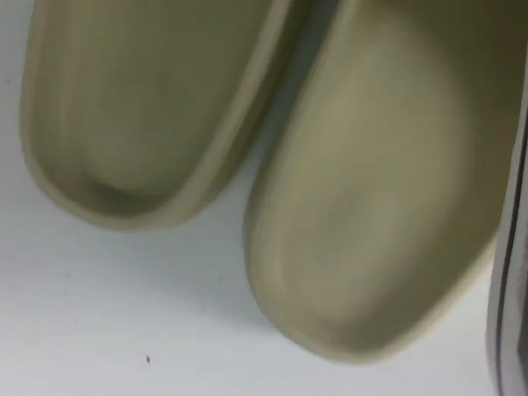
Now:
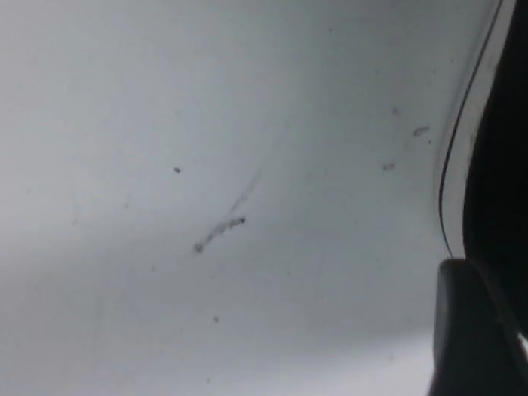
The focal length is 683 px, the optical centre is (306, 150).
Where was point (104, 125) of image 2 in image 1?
out of view
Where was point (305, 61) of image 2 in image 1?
out of view
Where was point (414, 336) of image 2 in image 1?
out of view
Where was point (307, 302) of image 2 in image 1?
out of view
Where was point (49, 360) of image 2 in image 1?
out of view
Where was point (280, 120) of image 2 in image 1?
out of view
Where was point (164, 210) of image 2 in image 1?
out of view
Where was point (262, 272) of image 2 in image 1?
out of view
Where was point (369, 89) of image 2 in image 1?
out of view
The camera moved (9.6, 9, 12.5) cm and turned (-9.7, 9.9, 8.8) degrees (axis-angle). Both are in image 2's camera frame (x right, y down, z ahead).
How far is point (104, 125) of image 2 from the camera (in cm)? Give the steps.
Same point in image 1: out of view, so can't triangulate
Estimated depth: about 18.5 cm
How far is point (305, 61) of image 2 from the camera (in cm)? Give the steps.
Same point in image 1: out of view, so can't triangulate
Estimated depth: about 18.7 cm
